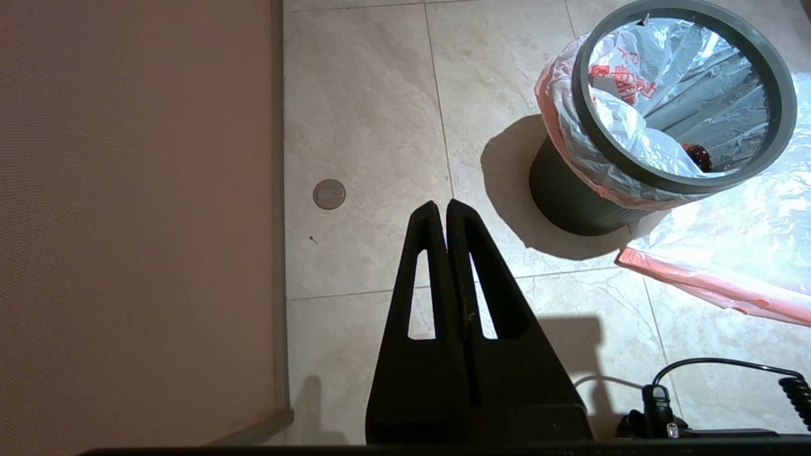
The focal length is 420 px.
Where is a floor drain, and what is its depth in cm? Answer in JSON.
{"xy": [327, 192], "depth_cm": 74.6}
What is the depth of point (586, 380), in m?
0.65
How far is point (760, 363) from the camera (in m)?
0.67
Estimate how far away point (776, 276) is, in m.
0.66
